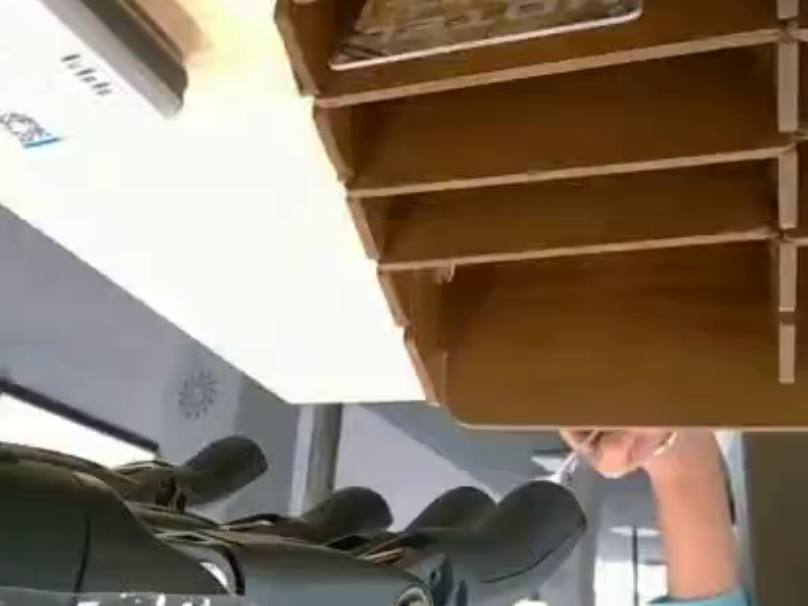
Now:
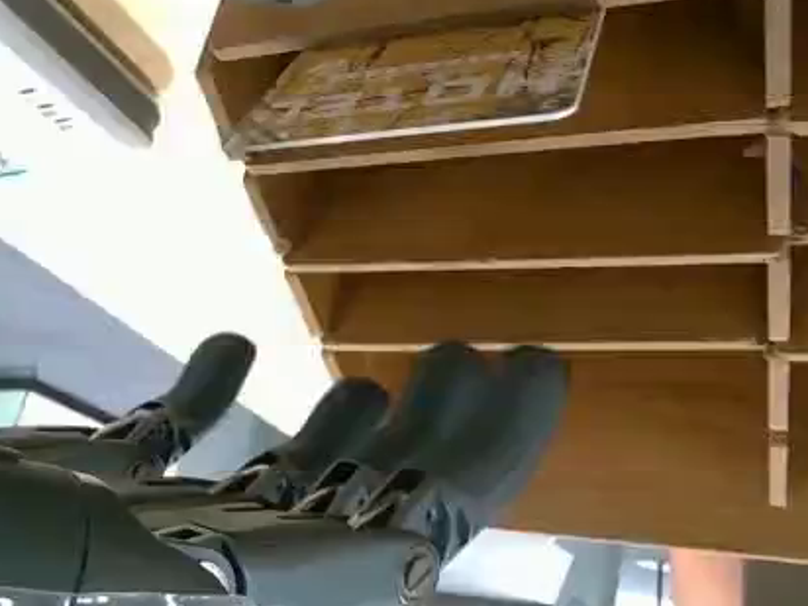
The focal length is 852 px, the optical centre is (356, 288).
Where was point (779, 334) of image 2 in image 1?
[788, 221]
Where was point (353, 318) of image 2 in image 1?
[406, 239]
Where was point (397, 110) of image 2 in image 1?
[483, 26]
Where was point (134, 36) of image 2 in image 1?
[164, 2]
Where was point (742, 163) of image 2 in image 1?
[751, 77]
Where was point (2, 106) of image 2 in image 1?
[37, 78]
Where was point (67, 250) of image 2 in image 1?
[82, 223]
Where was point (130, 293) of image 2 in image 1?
[141, 264]
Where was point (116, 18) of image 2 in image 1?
out of view
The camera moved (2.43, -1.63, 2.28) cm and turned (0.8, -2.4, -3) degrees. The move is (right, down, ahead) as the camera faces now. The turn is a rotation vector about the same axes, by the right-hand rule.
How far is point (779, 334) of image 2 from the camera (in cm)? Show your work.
Match in image 1: (788, 221)
Lens distortion: small
Without the rotation = (788, 221) rotated by (-0.8, 2.4, 3) degrees = (836, 256)
Shift in y = 256 - 334 = -78 px
Pixels from centre = 256 - 288 = -32 px
Depth = (focal length · move down - pixels from centre · move ahead) / shift = (852 · (-1.63) - (-32) · 2.28) / (-78) = (-1388.76 - (-72.96)) / (-78) = -1315.8 / (-78) = 16.9 cm
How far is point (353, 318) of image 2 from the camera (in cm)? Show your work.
Match in image 1: (406, 239)
Lens distortion: small
Without the rotation = (406, 239) rotated by (-0.8, 2.4, 3) degrees = (444, 254)
Shift in x = 444 - 353 = 91 px
Pixels from centre = 444 - 356 = 88 px
Depth = (focal length · move right - pixels from centre · move ahead) / shift = (852 · 2.43 - 88 · 2.28) / 91 = (2070.36 - 200.64) / 91 = 1869.72 / 91 = 20.5 cm
